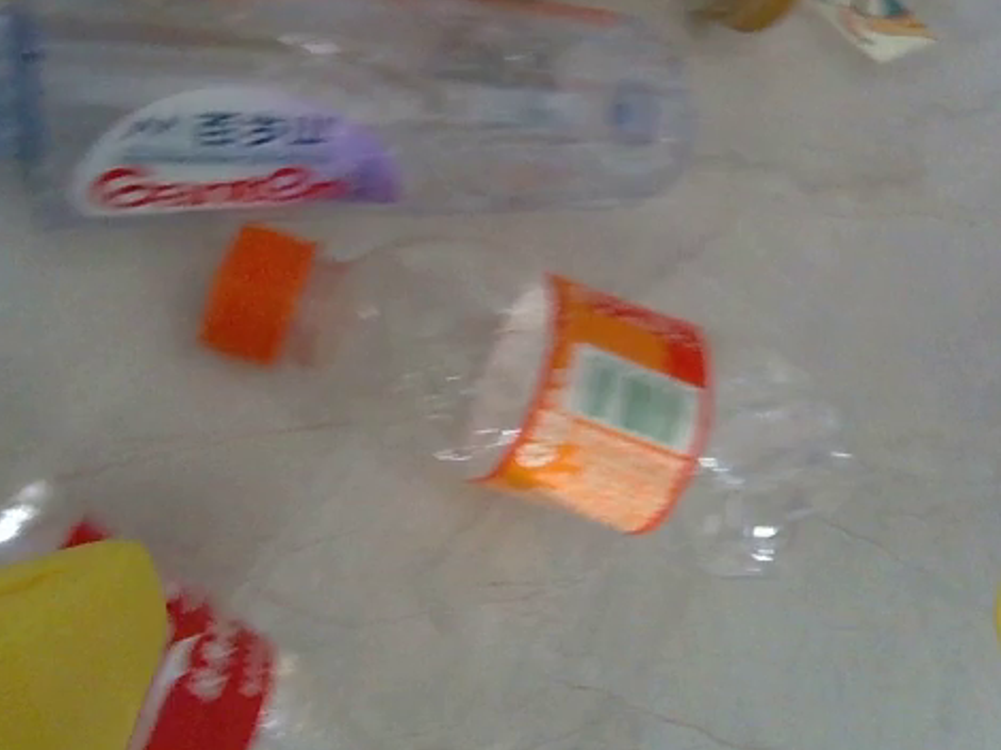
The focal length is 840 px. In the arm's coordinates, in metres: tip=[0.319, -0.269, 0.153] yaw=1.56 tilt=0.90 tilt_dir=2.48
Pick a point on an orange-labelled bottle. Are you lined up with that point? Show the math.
Orange-labelled bottle: at (597, 403)
Spot straight below the gripper: (238, 517)
Error right in the picture ≈ 0.056 m
Error up in the picture ≈ 0.026 m
Picture right, in the arm's axes = (cos(yaw), sin(yaw)) = (cos(1.56), sin(1.56)) = (0.011, 1.000)
Picture up, in the arm's axes = (-sin(yaw), cos(yaw)) = (-1.000, 0.011)
Move = error right × picture right + error up × picture up = 0.056 × (0.011, 1.000) + 0.026 × (-1.000, 0.011) = (-0.025, 0.056) m
New position = tip + move = (0.319, -0.269) + (-0.025, 0.056) = (0.294, -0.213) m
Length of the move = √((-0.025)² + 0.056²) = 0.061 m
Lined up (within 0.02 m)? 0.061 ≥ 0.02, so no
